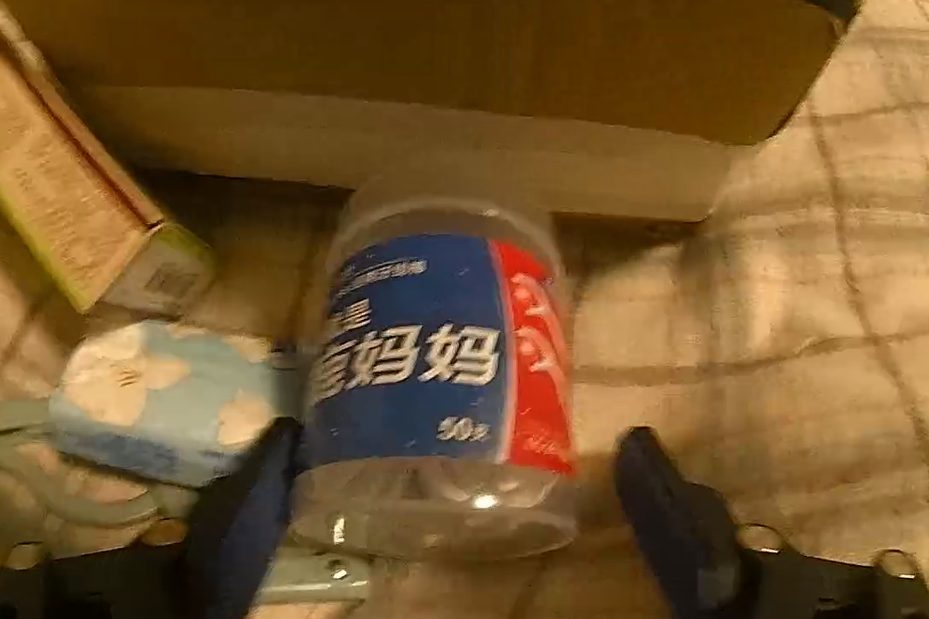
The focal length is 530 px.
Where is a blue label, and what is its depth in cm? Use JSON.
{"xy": [414, 363], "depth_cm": 9.3}
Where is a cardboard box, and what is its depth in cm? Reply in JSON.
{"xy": [604, 73], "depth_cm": 10.0}
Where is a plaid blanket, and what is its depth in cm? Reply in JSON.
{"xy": [894, 344], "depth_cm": 10.7}
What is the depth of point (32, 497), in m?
0.101
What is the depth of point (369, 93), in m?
0.113
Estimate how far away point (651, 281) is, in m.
0.157
